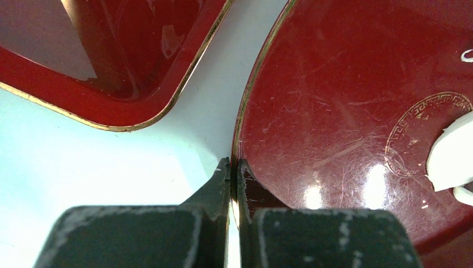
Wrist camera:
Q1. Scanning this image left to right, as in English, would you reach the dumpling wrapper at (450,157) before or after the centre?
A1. after

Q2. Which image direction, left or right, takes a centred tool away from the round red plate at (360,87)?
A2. left

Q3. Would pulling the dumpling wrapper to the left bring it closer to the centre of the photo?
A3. yes

